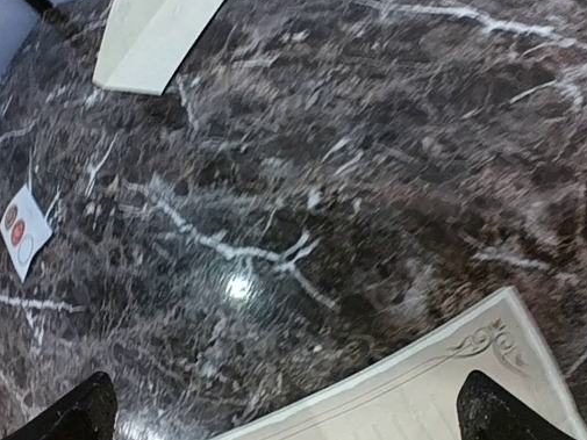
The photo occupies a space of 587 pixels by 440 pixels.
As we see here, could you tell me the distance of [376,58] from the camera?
0.977ft

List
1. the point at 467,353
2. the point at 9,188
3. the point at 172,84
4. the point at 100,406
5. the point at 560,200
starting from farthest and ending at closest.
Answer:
the point at 9,188 > the point at 172,84 > the point at 560,200 > the point at 467,353 > the point at 100,406

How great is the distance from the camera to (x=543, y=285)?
201 mm

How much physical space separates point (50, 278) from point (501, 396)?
1.269 feet

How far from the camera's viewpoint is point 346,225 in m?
0.257

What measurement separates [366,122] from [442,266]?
0.117m

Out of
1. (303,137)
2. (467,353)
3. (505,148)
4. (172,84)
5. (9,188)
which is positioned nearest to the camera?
(467,353)

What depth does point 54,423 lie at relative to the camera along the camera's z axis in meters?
0.067

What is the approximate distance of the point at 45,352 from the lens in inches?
12.15

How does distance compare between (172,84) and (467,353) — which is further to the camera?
(172,84)

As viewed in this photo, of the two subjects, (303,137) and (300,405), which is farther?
(303,137)

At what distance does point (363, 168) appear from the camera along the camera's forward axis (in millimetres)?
268

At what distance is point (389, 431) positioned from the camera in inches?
7.96

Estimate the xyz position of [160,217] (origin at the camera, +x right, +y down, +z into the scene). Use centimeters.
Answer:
(-10.8, -0.1, 31.4)

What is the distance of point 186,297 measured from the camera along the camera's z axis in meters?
0.279

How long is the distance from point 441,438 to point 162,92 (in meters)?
0.378

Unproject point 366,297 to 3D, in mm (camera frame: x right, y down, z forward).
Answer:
(44, 47, 237)

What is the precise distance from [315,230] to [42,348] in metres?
0.280

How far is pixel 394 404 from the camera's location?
206 mm

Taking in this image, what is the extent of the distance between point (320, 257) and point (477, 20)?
0.234 meters

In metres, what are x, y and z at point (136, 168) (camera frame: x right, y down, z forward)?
(-0.145, -0.046, 0.346)

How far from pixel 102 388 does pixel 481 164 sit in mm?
242

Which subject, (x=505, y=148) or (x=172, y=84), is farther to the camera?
(x=172, y=84)
